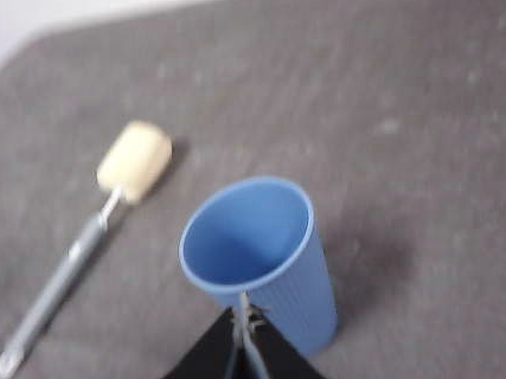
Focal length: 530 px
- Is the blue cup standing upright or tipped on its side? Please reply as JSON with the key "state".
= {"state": "upright"}
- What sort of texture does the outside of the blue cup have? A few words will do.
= Fine vertical ridges
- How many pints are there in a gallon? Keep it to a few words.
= Eight pints
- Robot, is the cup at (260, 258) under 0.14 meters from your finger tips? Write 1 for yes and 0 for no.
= 0
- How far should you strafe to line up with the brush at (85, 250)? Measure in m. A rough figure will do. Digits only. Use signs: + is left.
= +0.15
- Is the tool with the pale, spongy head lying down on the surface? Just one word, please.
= Yes
